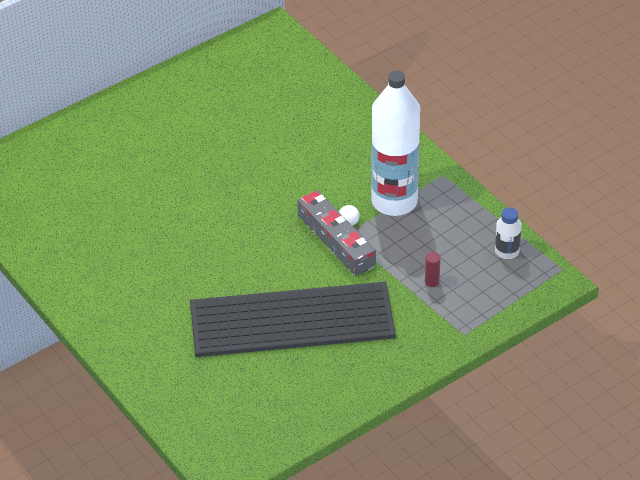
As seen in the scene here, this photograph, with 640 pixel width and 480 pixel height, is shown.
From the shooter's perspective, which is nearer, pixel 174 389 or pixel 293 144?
pixel 174 389

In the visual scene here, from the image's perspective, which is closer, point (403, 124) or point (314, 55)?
point (403, 124)

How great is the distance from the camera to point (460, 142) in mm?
4966

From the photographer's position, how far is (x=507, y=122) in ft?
16.45

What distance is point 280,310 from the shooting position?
3.71 metres

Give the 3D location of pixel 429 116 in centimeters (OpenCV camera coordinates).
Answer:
(26.7, -30.1, 503.2)

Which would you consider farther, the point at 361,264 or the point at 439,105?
the point at 439,105

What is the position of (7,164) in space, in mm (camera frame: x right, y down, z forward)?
(-606, -147, 4005)

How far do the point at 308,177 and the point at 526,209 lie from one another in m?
0.98

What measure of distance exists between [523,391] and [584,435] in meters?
0.17

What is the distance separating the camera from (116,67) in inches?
162.91

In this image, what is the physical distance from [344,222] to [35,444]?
0.95 meters

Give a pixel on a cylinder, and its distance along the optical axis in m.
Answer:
(432,269), 3.729 m

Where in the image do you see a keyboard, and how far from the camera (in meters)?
[291, 319], 3.691 meters

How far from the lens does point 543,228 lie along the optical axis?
4.76 metres

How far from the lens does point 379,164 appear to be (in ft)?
12.51

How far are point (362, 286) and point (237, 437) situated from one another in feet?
1.31

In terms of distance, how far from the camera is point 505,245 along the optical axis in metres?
3.78

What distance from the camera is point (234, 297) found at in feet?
12.25
